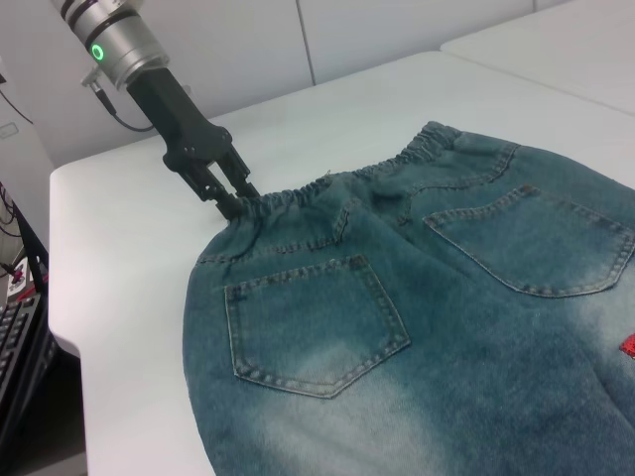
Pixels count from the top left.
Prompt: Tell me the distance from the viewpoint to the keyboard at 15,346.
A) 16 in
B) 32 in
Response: B) 32 in

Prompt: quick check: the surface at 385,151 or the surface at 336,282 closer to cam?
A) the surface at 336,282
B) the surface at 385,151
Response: A) the surface at 336,282

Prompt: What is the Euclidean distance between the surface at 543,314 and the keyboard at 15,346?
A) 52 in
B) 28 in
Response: B) 28 in

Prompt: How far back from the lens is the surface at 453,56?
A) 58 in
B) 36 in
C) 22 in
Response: B) 36 in

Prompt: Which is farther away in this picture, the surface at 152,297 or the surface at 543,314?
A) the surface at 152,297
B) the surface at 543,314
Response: A) the surface at 152,297

